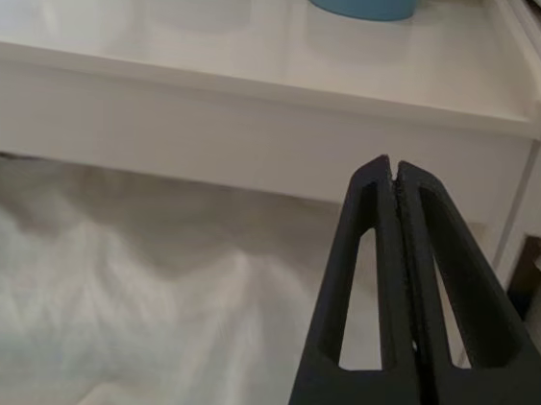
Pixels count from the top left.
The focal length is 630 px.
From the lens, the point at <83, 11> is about 57.9 centimeters away.
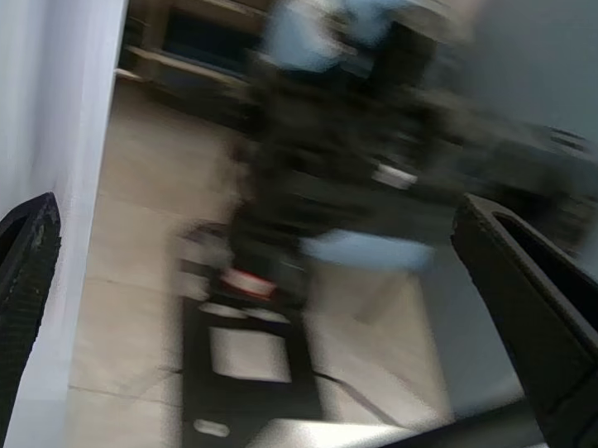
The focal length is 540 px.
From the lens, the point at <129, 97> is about 226.3 centimeters away.
